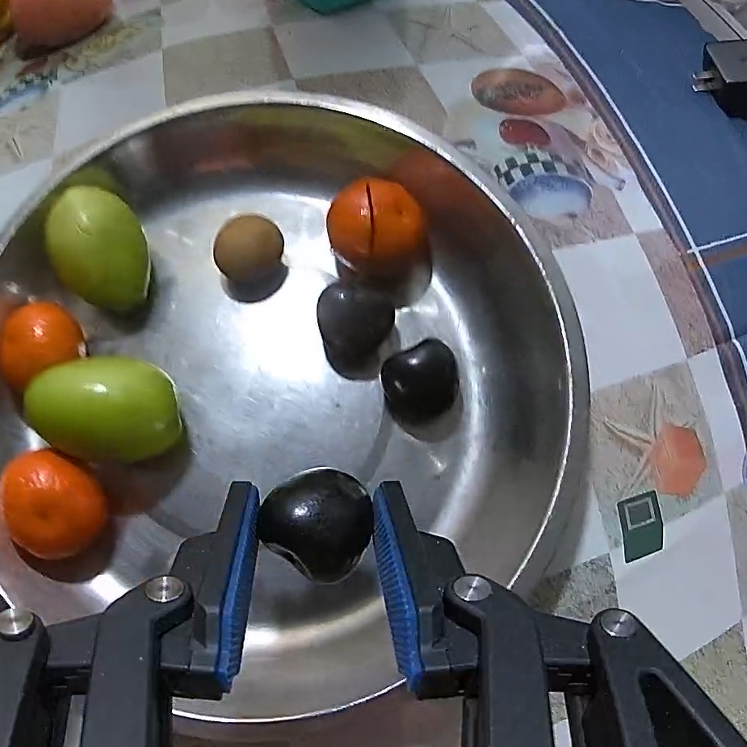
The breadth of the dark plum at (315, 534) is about 2.7 cm.
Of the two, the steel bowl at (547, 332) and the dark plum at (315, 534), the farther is the steel bowl.
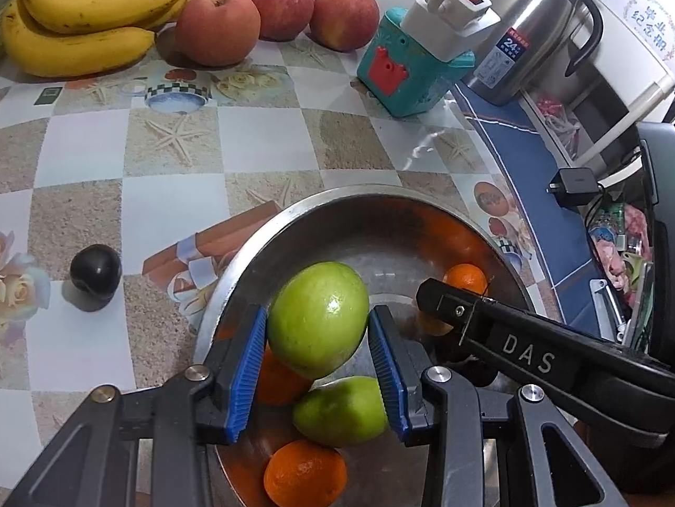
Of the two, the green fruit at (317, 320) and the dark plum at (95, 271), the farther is the dark plum.
